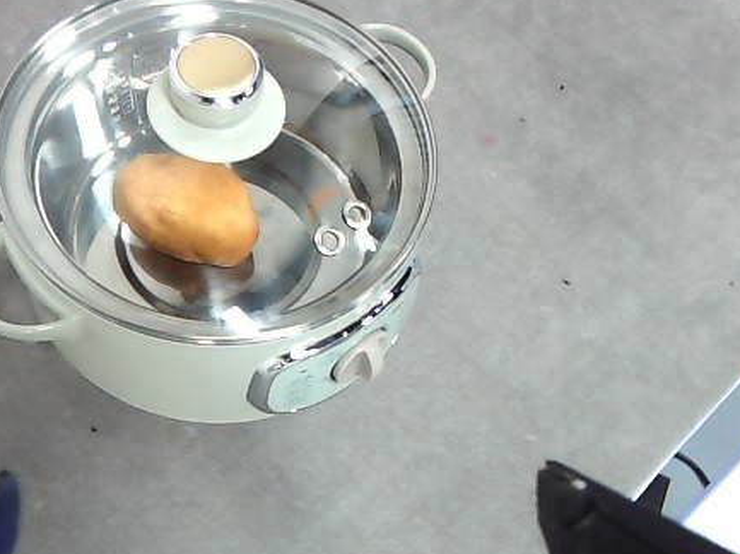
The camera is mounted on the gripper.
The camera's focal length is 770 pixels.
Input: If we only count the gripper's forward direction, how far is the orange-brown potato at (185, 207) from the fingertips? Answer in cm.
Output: 32.7 cm
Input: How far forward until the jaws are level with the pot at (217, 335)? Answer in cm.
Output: 23.5 cm
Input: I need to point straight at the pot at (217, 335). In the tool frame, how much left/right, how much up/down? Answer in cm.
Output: 3.0 cm to the left and 6.0 cm down
